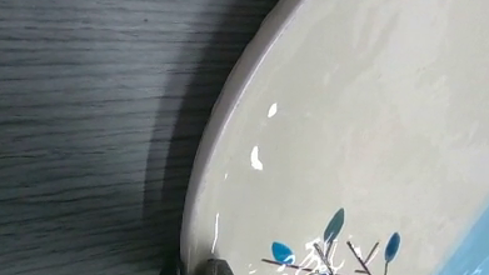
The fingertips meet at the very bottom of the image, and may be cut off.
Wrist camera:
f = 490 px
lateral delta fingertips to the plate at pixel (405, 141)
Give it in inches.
For the plate at pixel (405, 141): 2.8in to the right.
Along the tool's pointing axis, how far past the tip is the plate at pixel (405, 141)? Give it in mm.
Roughly 45mm ahead of the tips.
